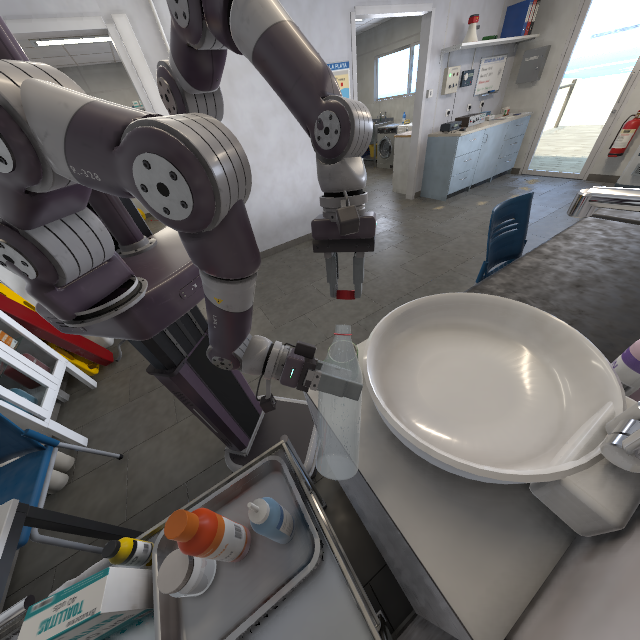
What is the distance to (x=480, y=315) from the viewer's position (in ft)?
2.226

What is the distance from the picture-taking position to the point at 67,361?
178.9 centimetres

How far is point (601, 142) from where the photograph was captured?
11.235ft

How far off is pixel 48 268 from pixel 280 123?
308.2cm

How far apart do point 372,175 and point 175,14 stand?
6.467 metres

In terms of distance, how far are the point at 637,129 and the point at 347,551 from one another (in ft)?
18.529

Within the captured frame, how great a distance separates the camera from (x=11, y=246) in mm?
282

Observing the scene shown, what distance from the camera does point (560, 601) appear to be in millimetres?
307

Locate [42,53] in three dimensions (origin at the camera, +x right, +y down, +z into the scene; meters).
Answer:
(-4.017, -3.858, 3.461)

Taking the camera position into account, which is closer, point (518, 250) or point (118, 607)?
point (118, 607)

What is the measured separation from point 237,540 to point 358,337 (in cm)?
161.5

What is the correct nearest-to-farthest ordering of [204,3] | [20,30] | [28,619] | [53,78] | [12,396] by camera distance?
[53,78] → [204,3] → [28,619] → [12,396] → [20,30]

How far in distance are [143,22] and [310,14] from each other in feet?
4.852

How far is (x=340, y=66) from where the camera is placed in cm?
260.4

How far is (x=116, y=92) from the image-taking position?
4623 millimetres

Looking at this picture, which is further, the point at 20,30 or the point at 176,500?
the point at 20,30

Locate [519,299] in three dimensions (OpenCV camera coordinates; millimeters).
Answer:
(848, -87, 1016)

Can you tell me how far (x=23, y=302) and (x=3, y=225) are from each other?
2409mm

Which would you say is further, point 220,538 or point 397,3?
point 397,3

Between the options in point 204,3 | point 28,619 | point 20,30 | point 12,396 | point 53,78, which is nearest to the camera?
point 53,78

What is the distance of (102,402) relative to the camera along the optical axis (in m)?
1.829

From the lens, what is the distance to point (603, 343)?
0.808 m

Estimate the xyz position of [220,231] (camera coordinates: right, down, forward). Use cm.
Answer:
(-9.8, -8.8, 23.7)
